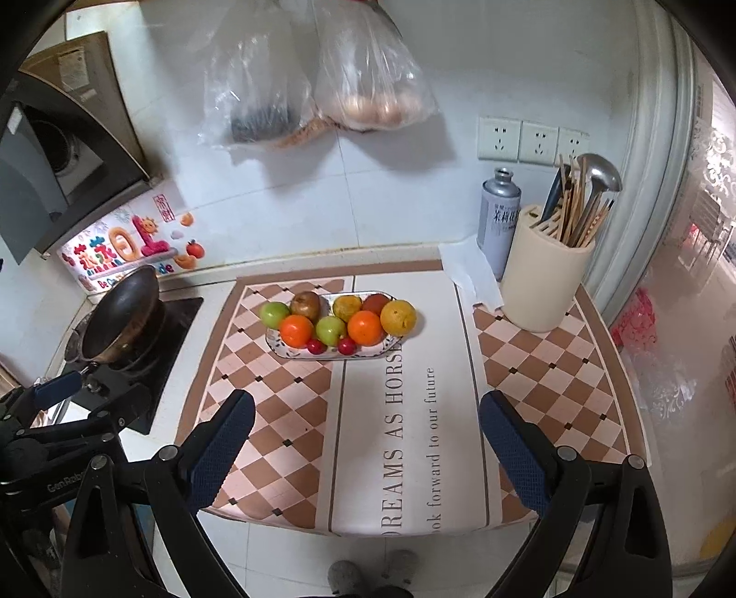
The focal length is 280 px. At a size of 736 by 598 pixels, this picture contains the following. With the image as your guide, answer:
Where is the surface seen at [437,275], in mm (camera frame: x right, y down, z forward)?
(162, -82, 629)

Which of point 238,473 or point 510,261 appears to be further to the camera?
point 510,261

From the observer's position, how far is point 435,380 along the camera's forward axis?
0.464m

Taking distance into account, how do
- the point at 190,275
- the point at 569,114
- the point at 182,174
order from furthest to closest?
1. the point at 190,275
2. the point at 182,174
3. the point at 569,114

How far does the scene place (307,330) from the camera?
0.507 meters

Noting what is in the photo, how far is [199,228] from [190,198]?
0.089 metres

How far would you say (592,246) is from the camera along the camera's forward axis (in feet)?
1.122

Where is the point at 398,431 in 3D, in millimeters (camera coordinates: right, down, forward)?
(50, 186, 414)

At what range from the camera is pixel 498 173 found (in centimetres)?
44.0

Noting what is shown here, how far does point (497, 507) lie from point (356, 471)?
22.1 cm

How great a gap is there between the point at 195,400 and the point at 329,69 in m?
0.643

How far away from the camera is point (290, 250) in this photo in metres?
0.675

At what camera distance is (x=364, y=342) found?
49.5 centimetres

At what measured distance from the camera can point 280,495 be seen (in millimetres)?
360

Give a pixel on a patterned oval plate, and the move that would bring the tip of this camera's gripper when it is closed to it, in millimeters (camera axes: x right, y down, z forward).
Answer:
(373, 353), offset (11, 36, 367)

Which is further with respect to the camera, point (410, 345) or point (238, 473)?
point (410, 345)

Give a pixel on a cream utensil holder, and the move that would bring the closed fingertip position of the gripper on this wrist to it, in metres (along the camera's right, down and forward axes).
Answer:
(545, 281), offset (0.296, -0.087, 0.273)

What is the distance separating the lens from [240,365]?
0.535m

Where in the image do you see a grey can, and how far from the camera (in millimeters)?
(499, 216), 475 millimeters

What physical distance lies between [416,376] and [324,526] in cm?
29.1
